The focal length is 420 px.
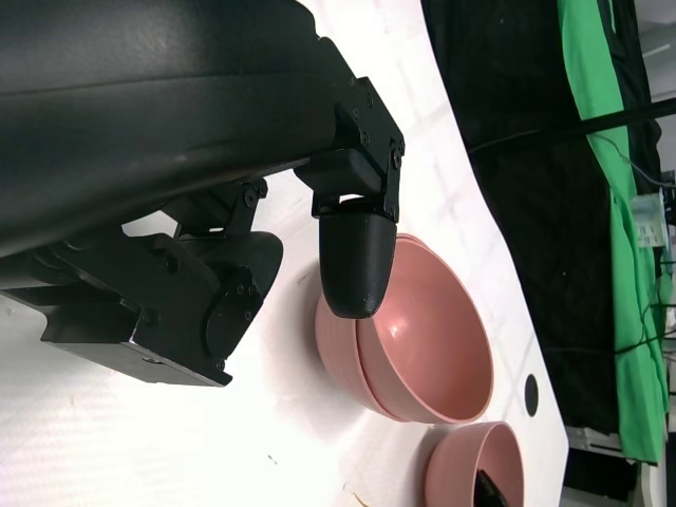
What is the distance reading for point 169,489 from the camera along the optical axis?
0.653 feet

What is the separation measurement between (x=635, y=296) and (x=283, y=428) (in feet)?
2.756

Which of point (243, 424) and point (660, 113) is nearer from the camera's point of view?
point (243, 424)

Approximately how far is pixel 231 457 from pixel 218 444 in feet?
0.041

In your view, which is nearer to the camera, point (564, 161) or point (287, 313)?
point (287, 313)

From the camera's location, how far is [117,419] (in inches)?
7.30

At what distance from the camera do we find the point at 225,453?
0.735 ft

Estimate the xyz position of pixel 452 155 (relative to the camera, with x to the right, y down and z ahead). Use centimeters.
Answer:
(13.1, -11.7, 50.2)

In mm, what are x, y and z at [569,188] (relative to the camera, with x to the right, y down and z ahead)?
(420, -121, 772)

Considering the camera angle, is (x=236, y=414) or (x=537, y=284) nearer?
(x=236, y=414)

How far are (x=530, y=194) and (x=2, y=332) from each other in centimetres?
83.5

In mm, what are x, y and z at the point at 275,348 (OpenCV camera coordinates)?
(-42, 58, 259)

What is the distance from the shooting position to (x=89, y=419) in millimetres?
177

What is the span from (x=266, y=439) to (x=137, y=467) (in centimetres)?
7.5

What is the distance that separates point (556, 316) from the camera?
0.910 metres

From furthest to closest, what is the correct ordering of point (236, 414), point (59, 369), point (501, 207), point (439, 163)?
point (501, 207) > point (439, 163) > point (236, 414) > point (59, 369)

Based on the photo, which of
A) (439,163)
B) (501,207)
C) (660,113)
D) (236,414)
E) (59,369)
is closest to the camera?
(59,369)

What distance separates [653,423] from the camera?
3.001 ft

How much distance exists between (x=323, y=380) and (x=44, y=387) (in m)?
0.165

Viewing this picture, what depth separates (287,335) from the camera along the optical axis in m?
0.269

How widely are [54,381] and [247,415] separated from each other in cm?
10.1

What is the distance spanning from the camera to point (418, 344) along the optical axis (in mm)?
320

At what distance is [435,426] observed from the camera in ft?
1.283
